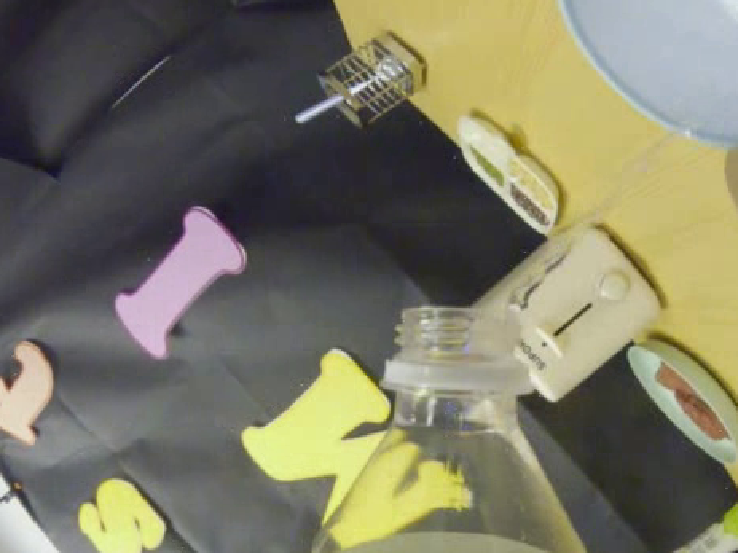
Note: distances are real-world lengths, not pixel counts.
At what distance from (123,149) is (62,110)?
0.593 feet

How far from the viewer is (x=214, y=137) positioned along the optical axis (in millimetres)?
856

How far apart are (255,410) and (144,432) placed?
25.3cm

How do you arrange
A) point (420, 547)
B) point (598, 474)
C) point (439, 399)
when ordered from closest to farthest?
1. point (420, 547)
2. point (439, 399)
3. point (598, 474)

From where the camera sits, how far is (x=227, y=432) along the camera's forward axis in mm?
851

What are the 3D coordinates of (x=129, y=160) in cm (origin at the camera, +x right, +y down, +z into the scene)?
(-45.8, -27.5, 88.8)

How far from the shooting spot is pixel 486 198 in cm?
76.2

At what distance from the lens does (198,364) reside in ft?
2.83

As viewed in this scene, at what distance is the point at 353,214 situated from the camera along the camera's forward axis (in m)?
0.81

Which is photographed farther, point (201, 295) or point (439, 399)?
point (201, 295)

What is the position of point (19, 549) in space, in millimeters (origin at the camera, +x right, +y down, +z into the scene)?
(-1115, 839, 1060)

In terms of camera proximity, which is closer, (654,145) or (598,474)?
(654,145)

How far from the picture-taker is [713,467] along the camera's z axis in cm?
65.2

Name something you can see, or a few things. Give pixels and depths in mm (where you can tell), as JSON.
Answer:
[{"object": "tube", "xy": [721, 536], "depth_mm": 457}, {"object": "white switch box", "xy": [577, 308], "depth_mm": 472}, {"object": "cup", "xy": [697, 29]}]

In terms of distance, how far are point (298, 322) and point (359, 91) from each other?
0.43 m

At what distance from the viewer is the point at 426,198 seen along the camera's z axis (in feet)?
2.57

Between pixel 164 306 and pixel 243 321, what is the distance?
16.0cm

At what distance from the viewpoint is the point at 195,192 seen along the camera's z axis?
2.833 ft
